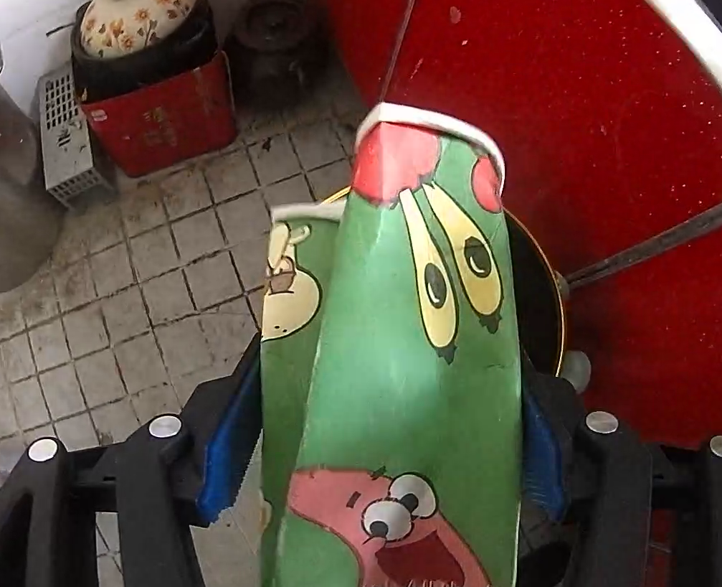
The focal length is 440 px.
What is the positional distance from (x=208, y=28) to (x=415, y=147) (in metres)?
0.696

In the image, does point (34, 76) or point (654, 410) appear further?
point (34, 76)

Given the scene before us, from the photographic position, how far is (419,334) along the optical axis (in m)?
0.088

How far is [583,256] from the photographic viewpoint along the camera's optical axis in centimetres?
39.4

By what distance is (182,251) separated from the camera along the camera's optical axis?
82.4 cm

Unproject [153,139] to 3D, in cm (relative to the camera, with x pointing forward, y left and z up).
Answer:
(73.3, 39.9, 27.9)

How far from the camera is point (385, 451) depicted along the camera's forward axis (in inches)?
3.28

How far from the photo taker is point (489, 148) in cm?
10.1

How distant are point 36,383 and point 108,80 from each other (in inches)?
24.49

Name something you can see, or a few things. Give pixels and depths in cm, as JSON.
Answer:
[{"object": "crushed cartoon paper cup", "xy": [401, 380], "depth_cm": 8.6}]

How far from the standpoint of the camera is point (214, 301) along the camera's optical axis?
2.676ft

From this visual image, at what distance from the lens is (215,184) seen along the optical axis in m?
0.859

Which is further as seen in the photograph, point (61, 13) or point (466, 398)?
point (61, 13)

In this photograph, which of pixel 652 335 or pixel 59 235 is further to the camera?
pixel 59 235

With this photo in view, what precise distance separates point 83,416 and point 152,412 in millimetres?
159

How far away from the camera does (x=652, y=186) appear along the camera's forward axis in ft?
0.901

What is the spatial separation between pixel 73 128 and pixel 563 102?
0.832 m

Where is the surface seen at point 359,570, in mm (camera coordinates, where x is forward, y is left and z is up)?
(77, 1, -57)
